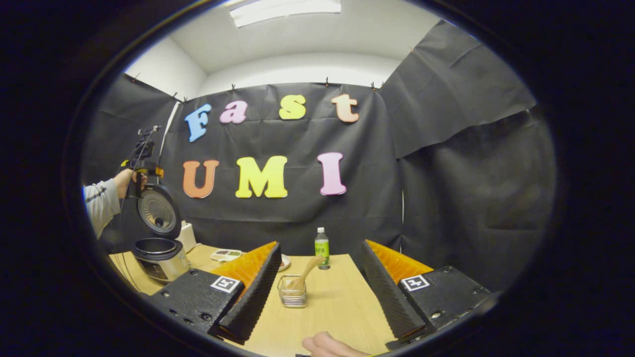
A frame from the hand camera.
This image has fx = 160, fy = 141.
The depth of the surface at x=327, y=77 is 110.1 cm.
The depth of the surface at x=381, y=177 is 98.2 cm.
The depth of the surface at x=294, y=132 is 104.5 cm.
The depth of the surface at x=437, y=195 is 64.5 cm.
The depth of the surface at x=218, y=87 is 139.5 cm.
